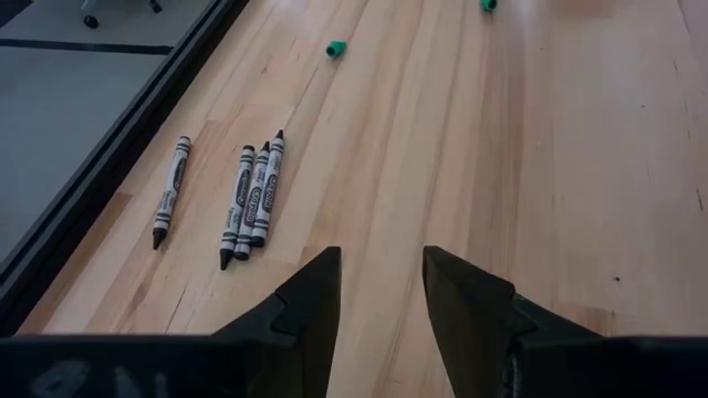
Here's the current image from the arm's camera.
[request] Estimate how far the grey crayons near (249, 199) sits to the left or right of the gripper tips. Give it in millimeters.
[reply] Left 79 mm.
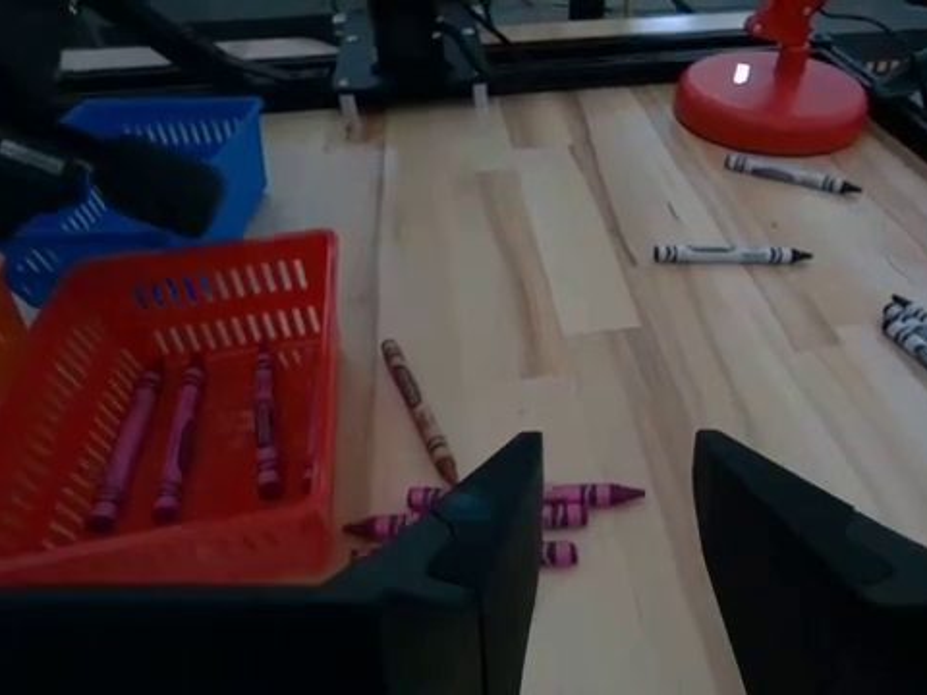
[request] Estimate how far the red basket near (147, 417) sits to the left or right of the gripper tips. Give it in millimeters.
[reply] Left 193 mm.
